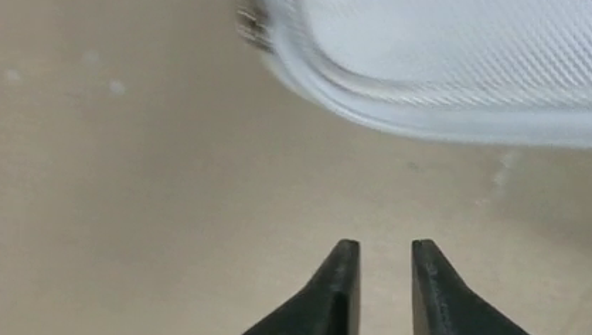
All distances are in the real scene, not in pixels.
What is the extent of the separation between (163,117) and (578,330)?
0.652 ft

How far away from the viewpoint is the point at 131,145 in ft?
0.999

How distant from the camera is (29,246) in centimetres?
34.8

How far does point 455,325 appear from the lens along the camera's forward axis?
88 mm

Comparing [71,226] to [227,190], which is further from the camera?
[71,226]

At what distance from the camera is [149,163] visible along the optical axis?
0.300 metres

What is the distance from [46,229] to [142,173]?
0.074 metres

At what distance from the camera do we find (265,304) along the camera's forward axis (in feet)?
0.899

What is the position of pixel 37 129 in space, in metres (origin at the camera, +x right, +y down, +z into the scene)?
(-0.129, -0.019, 0.336)

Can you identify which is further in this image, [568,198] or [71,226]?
[71,226]

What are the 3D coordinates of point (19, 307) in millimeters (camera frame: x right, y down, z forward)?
(-149, 76, 358)

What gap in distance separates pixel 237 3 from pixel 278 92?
4.2 cm

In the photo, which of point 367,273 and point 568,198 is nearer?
point 568,198

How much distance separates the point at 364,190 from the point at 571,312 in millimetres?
91

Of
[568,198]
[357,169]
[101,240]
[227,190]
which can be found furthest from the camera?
[101,240]

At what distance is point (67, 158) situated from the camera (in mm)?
328

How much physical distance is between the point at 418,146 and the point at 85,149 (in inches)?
6.79

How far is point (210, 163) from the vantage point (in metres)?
0.282

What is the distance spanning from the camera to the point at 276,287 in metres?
0.270

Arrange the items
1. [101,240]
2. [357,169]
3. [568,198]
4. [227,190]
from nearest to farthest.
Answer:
1. [568,198]
2. [357,169]
3. [227,190]
4. [101,240]

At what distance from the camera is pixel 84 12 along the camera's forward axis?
12.27 inches

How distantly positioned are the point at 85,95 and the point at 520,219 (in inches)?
8.46

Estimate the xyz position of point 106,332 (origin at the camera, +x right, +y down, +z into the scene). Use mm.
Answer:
(-94, 84, 326)
